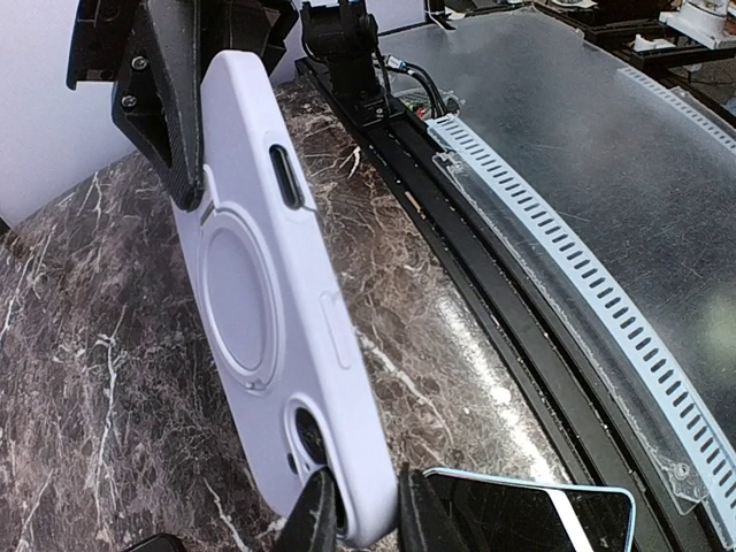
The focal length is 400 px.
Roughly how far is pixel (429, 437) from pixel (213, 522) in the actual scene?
171 millimeters
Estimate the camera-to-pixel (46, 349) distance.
363 millimeters
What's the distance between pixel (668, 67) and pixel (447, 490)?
750 millimeters
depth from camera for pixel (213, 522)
237 millimeters
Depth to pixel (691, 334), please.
243 millimeters
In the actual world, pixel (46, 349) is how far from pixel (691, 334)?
659 millimeters
